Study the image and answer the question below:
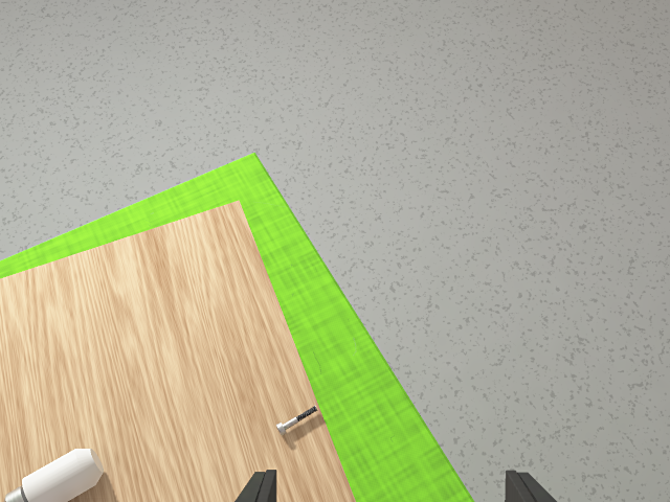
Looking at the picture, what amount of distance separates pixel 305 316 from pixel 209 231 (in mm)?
103

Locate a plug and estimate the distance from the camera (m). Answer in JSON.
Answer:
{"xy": [60, 479], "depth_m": 0.387}

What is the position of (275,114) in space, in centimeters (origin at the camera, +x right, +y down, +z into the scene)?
(-14.1, -32.8, 160.5)

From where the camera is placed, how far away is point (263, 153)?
5.060ft

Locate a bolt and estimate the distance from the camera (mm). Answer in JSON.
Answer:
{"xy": [294, 420], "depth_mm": 416}

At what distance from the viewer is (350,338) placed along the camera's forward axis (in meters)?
0.45

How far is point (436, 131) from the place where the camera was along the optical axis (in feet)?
5.09

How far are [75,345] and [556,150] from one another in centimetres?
128.1

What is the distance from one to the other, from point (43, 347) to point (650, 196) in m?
1.32

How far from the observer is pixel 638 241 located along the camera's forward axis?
136.2cm

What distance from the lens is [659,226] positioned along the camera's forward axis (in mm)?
1378

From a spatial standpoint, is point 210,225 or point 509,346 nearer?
point 210,225

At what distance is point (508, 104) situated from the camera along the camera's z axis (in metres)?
1.58

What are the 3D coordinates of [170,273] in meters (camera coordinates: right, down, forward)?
(-0.118, 0.016, 0.485)

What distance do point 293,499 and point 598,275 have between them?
108.7 centimetres

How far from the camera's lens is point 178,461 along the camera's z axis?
0.41 m

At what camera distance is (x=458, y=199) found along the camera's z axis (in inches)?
56.84
